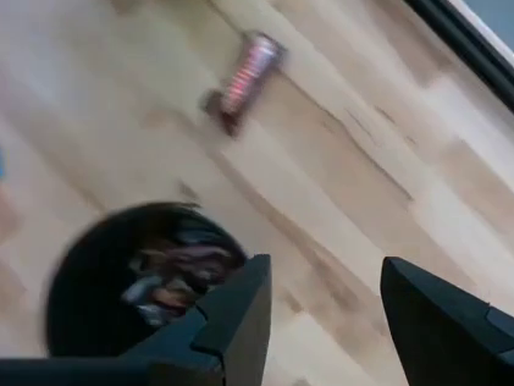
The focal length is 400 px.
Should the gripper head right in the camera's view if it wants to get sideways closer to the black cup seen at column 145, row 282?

no

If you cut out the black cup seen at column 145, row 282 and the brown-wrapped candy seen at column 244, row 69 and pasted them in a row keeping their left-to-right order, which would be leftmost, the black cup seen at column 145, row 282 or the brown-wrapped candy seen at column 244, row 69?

the black cup

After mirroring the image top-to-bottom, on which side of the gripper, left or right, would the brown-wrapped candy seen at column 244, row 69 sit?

left

